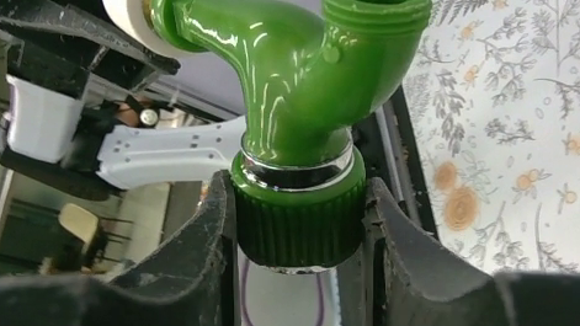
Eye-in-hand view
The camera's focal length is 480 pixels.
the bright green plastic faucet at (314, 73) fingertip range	5.6 cm
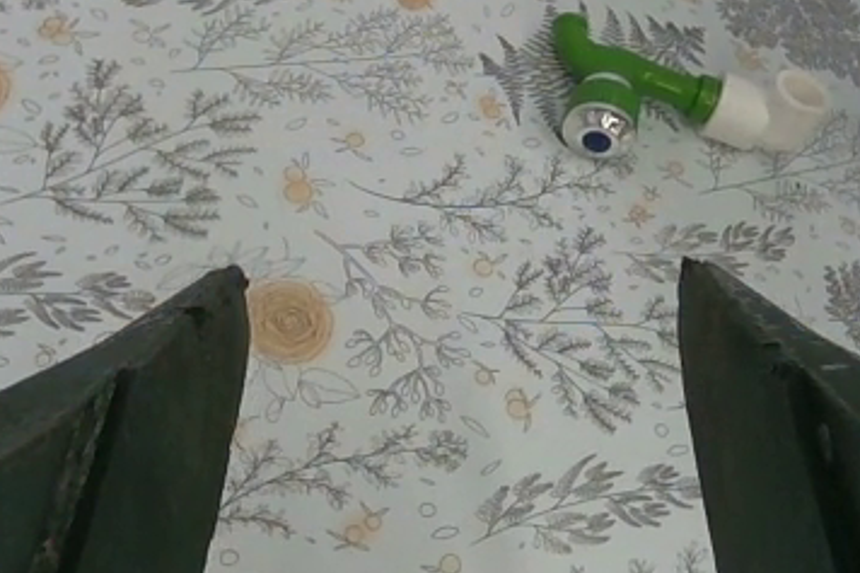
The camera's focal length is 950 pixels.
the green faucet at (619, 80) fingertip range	36.3 cm
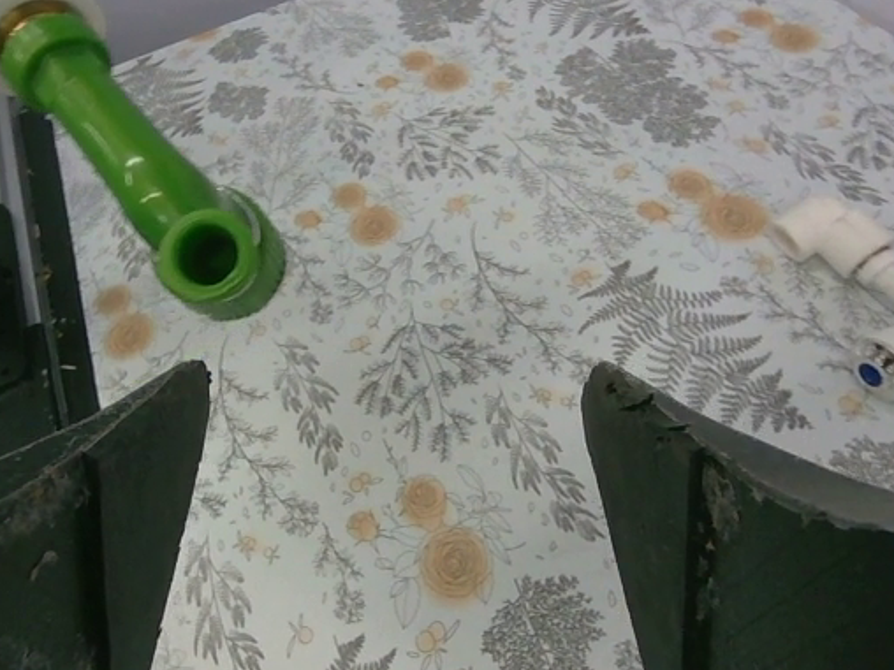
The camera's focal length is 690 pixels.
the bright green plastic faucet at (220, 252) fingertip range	4.8 cm
